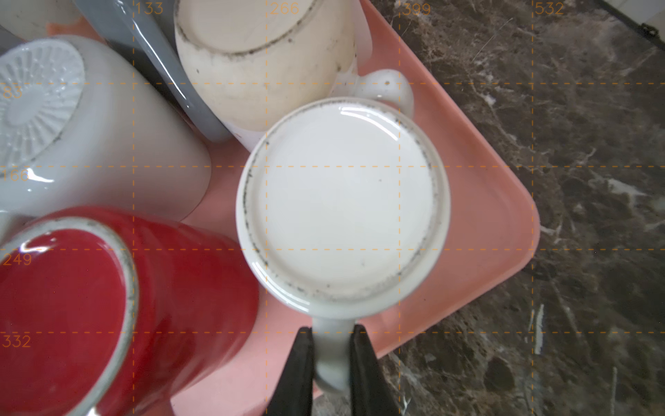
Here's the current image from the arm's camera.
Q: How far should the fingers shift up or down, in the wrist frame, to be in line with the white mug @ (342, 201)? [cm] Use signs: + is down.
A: -5.2
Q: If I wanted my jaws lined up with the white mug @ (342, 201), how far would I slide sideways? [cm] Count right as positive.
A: +0.5
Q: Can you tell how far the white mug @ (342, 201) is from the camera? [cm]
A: 8.2
